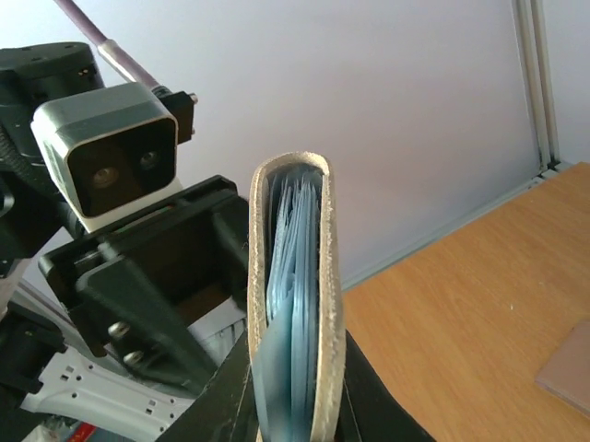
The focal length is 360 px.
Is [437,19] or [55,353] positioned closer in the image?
[55,353]

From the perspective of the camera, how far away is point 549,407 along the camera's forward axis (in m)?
0.429

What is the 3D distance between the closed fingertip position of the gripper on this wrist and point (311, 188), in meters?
0.042

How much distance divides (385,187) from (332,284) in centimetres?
66.3

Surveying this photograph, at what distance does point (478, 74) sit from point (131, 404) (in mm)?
745

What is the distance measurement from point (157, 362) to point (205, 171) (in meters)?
0.502

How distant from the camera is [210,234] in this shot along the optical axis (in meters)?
0.190

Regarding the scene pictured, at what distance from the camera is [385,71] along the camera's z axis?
0.605 metres

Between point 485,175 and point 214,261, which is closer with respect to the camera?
point 214,261

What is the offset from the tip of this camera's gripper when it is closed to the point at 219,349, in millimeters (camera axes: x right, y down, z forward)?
(-154, 244, 669)

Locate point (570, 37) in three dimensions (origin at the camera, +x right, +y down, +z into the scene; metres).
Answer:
(0.441, -0.288, 0.570)

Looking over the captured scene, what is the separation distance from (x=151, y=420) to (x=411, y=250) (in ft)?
1.835

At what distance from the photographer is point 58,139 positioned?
4.49 inches

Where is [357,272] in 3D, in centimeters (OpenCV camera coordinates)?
(14.1, 11.7, 79.1)

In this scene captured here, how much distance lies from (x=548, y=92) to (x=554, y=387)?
52.2 centimetres

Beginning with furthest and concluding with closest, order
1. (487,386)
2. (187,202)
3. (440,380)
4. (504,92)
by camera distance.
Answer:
(504,92), (440,380), (487,386), (187,202)

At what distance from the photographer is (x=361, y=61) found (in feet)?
1.933

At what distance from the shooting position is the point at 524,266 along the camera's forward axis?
0.583 metres

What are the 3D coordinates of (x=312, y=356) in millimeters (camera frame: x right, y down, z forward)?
(4, 26, 69)

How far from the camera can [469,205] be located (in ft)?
2.529

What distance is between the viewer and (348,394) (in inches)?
2.40

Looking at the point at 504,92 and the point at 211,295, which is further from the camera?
the point at 504,92

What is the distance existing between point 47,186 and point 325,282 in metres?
0.217

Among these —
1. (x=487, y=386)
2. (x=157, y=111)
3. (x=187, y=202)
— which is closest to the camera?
(x=157, y=111)

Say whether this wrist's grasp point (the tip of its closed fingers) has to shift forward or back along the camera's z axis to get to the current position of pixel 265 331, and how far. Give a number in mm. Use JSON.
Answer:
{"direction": "back", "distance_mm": 23}

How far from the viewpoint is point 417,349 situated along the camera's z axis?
565 mm

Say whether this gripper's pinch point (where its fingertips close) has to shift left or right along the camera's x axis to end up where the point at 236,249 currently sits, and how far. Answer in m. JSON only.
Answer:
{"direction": "left", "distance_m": 0.027}
